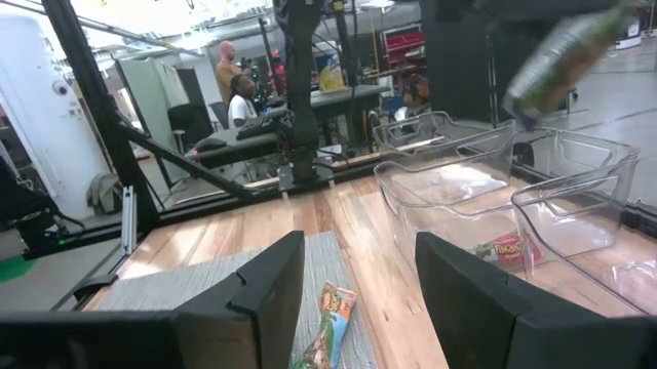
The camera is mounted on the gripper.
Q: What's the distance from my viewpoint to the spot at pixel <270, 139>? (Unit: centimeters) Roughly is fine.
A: 118cm
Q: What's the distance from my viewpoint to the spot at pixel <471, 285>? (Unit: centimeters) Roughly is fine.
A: 7cm
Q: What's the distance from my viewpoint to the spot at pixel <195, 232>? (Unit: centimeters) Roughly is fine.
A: 69cm
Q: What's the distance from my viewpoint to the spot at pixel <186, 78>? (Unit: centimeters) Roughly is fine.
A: 429cm
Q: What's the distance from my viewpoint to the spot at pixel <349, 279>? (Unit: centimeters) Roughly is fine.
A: 42cm
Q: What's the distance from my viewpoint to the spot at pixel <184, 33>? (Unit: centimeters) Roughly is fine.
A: 407cm
